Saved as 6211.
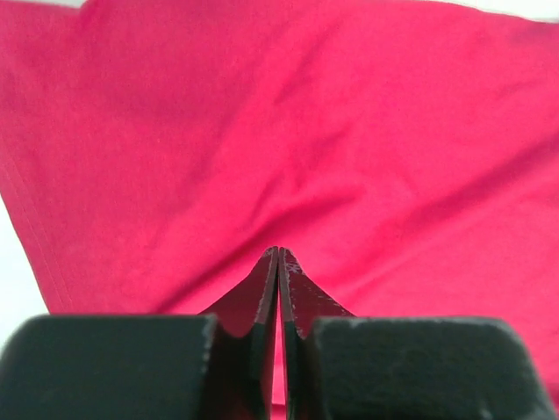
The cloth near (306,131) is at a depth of 9 inches.
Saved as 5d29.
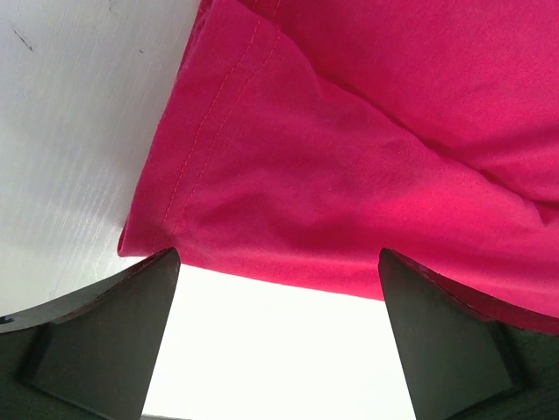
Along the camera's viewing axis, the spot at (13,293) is 7 inches out.
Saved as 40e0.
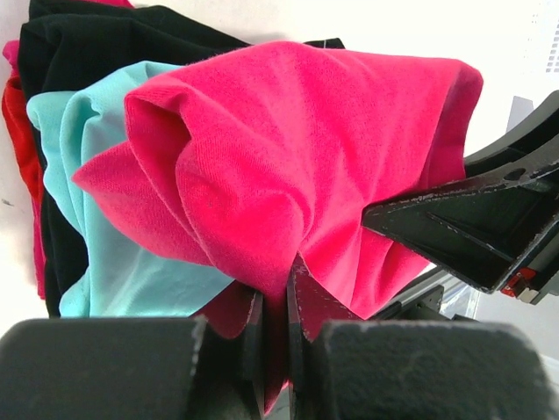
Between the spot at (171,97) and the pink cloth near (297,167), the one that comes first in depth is the spot at (171,97).
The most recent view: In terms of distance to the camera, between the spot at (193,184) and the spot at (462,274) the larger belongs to the spot at (462,274).
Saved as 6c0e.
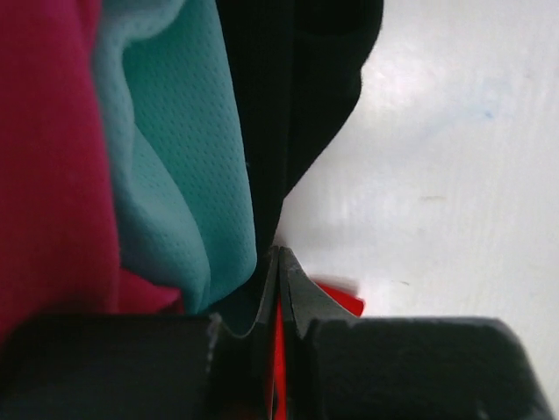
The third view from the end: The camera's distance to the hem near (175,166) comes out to 5 inches.
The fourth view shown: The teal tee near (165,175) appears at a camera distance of 4 inches.
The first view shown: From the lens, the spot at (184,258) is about 10 inches away.
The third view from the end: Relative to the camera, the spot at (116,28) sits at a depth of 5 inches.
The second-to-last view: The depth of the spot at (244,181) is 4 inches.
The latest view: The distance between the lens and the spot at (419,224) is 6 inches.
